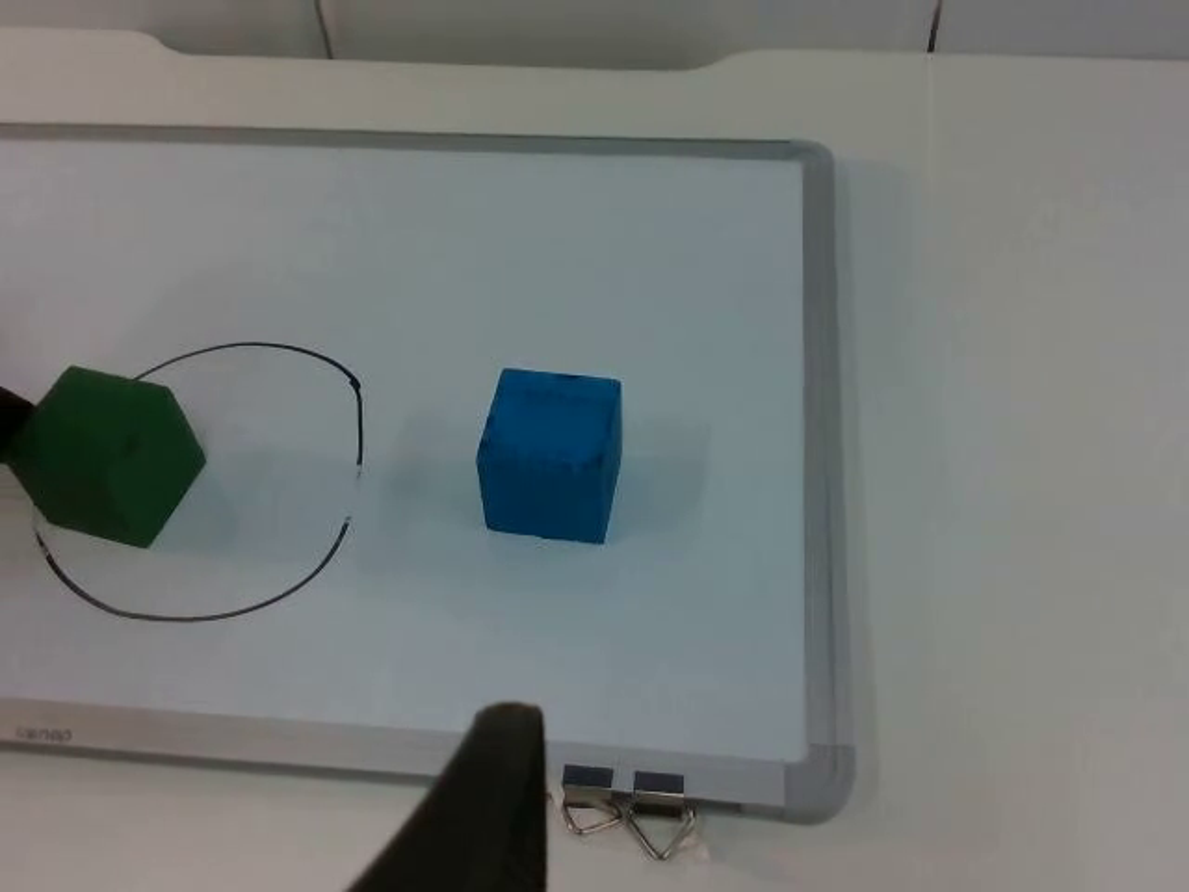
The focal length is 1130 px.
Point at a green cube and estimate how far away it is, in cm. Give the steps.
Location: (104, 456)
Opposite edges: (59, 525), (153, 385)
Apparent size = √((153 - 59)² + (525 - 385)²) = 169 px
Real size ≈ 7.2 cm
Distance = focal length · real size / apparent size = 1130 · 7.2 / 169 = 48.1 cm
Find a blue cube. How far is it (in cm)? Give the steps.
Location: (550, 445)
Opposite edges: (540, 535), (557, 374)
Apparent size = √((557 - 540)² + (535 - 374)²) = 162 px
Real size ≈ 6.6 cm
Distance = focal length · real size / apparent size = 1130 · 6.6 / 162 = 46.0 cm
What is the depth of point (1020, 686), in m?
0.419
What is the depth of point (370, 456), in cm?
50.1
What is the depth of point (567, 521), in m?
0.453
